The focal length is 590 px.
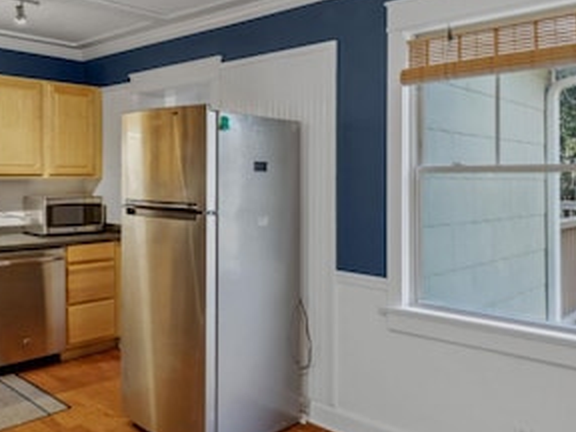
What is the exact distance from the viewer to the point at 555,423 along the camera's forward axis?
107 inches

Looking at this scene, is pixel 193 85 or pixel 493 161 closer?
pixel 493 161

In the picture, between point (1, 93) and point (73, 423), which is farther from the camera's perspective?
point (1, 93)

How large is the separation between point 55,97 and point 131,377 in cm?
246

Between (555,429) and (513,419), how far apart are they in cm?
17

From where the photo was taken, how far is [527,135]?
2847 mm

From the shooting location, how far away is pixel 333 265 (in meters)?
3.39

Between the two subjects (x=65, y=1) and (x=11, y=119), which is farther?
(x=11, y=119)

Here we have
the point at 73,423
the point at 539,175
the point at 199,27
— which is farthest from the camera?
the point at 199,27

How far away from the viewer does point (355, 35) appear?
3.24 metres

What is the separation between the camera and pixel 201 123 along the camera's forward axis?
289 centimetres

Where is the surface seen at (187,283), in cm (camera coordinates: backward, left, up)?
(-302, 53, -33)

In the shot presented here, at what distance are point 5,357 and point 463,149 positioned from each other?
3239 mm

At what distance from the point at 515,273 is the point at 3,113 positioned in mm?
3622

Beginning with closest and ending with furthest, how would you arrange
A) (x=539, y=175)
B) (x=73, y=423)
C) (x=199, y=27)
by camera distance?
1. (x=539, y=175)
2. (x=73, y=423)
3. (x=199, y=27)

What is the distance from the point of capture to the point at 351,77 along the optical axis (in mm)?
3258

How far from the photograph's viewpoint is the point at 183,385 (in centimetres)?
306

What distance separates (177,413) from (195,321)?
50cm

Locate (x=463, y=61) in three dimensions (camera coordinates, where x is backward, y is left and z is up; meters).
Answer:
(-2.85, -0.81, 0.74)

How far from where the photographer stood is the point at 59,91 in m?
4.62

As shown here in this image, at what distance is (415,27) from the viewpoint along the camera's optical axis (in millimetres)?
2991

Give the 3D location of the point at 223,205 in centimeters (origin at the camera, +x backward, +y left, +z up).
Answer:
(-298, 34, 6)

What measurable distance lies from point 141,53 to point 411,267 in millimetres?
2755
